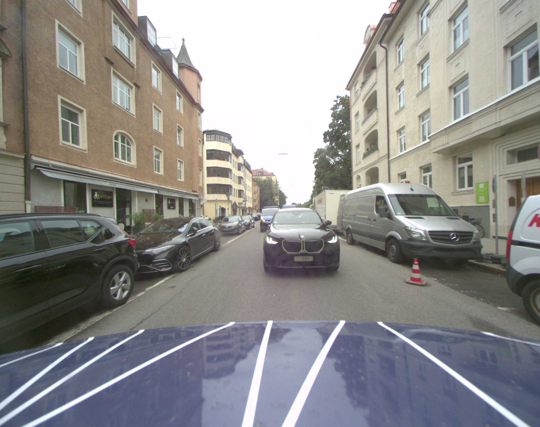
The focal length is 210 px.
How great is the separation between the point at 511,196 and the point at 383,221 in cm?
746

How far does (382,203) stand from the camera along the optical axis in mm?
7563

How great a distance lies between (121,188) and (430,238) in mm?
14953

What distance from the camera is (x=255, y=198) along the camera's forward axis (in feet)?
255

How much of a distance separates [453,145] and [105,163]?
18800 millimetres

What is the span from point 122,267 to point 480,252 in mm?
7970

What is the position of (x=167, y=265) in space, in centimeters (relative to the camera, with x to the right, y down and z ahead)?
(-249, 127, 524)

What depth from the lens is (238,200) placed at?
5049 cm

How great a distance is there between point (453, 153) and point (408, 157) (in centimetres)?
453

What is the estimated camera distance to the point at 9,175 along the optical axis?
304 inches

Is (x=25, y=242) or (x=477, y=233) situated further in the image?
(x=477, y=233)

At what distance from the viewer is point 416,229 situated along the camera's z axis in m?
5.55

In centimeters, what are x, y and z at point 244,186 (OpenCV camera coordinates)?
(-642, -657, 5300)

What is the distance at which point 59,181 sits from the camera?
30.0 ft

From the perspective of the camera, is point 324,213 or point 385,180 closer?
point 324,213

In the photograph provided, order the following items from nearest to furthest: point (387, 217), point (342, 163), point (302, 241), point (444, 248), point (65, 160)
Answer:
1. point (302, 241)
2. point (444, 248)
3. point (387, 217)
4. point (65, 160)
5. point (342, 163)

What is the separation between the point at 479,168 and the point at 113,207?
19.5 metres

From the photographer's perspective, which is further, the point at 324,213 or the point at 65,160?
the point at 324,213

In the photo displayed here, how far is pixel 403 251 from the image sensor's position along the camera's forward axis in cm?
567

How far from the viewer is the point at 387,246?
259 inches

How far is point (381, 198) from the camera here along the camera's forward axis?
279 inches

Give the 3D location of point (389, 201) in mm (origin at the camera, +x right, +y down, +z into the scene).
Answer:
(3813, -375, 6820)

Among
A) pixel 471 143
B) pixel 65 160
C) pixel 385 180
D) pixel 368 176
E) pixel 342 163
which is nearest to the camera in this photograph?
pixel 65 160
